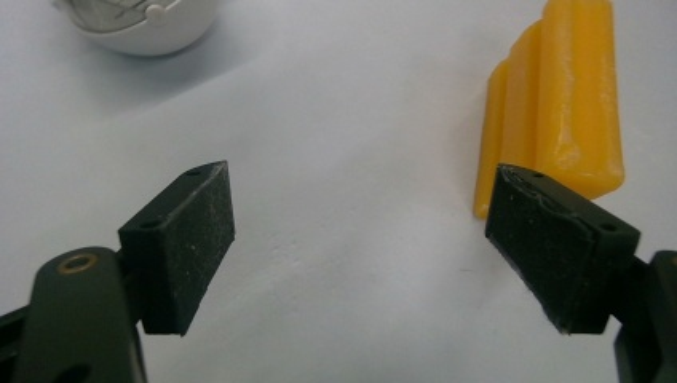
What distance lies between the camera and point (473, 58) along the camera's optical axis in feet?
0.779

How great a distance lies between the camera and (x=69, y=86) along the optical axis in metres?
0.202

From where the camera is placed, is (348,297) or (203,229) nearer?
(203,229)

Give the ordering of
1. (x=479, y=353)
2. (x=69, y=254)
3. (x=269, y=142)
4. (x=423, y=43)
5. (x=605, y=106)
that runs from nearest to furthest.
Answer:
(x=69, y=254) → (x=605, y=106) → (x=479, y=353) → (x=269, y=142) → (x=423, y=43)

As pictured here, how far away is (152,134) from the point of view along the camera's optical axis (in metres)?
0.195

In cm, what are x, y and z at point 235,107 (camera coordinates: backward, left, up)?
(-20.6, 6.1, 5.0)

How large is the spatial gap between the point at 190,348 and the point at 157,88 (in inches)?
5.83

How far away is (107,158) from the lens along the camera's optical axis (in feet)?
0.614

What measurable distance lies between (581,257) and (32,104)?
264 millimetres

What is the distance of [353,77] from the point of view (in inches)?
8.74

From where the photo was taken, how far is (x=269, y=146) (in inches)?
7.79

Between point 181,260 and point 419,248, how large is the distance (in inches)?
5.22

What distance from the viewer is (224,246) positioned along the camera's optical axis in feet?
0.330

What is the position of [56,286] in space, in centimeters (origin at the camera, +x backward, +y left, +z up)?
(-6.3, 5.2, -1.8)

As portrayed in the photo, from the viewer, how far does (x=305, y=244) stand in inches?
7.00
